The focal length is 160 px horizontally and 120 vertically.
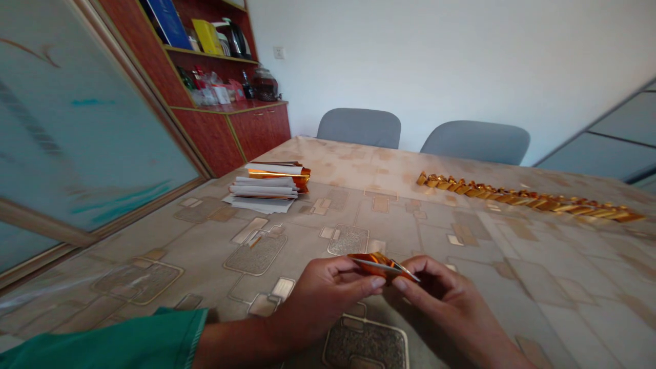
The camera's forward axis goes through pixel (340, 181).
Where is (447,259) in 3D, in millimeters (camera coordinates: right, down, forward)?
(181, 175, 273)

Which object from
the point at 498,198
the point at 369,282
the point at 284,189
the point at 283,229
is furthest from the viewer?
the point at 498,198

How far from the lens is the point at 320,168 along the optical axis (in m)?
0.513

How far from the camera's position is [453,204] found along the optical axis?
1.347ft

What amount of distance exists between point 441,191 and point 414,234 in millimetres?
223

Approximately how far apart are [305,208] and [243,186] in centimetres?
13.9

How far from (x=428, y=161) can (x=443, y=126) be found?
230 millimetres

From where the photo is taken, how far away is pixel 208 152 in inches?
50.21

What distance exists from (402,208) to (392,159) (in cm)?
31.9

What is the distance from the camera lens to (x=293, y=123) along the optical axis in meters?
1.891

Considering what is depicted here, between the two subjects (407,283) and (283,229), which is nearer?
(407,283)

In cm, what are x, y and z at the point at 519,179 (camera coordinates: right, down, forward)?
(62.6, -1.1, 56.3)

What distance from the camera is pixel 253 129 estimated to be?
4.116 ft

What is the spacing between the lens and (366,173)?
51.0cm

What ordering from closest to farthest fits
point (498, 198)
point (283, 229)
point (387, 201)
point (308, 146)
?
point (283, 229) < point (387, 201) < point (498, 198) < point (308, 146)

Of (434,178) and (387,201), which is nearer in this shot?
(387,201)

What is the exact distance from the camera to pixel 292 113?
1.849 m

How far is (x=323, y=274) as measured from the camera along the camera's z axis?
168mm

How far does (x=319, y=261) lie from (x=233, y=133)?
1.279 meters

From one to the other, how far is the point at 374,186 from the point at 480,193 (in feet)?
0.940

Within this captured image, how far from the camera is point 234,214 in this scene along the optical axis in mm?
325

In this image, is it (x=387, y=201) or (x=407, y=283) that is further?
(x=387, y=201)

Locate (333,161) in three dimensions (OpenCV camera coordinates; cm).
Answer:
(-2.5, -9.4, 56.0)
